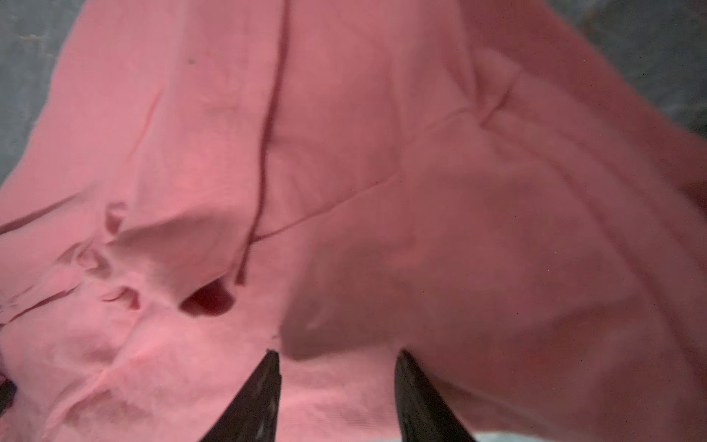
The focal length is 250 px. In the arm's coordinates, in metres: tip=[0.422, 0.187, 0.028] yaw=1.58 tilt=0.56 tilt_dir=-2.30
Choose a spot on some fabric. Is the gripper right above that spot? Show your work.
Fabric: at (337, 181)
Going straight down, the gripper lands at: (338, 359)
Gap right in the picture ≈ -0.001 m
Gap up in the picture ≈ 0.064 m
Picture right, in the arm's axes = (cos(yaw), sin(yaw)) = (cos(1.58), sin(1.58)) = (-0.009, 1.000)
Picture up, in the arm's axes = (-sin(yaw), cos(yaw)) = (-1.000, -0.009)
Move = gap right · picture right + gap up · picture up = -0.001 · (-0.009, 1.000) + 0.064 · (-1.000, -0.009) = (-0.064, -0.002) m
Target = tip + move = (0.422, 0.187) + (-0.064, -0.002) = (0.358, 0.185) m
Length of the move = √((-0.064)² + (-0.002)²) = 0.064 m
Lined up (within 0.02 m)? 0.064 ≥ 0.02, so no
